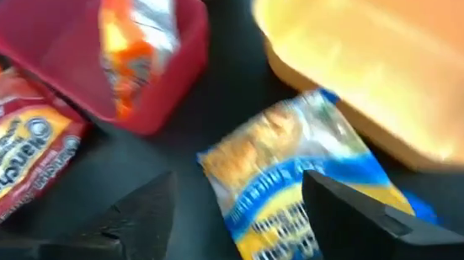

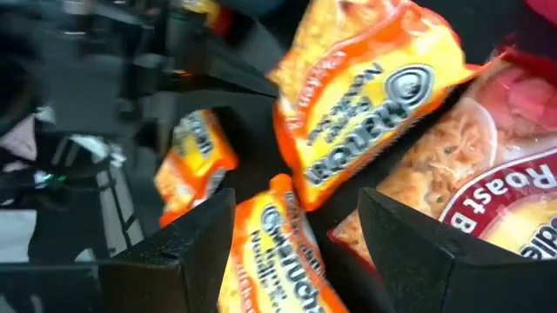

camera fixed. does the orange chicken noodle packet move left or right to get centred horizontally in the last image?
Left.
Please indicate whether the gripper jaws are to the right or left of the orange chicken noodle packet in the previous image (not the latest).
Right.
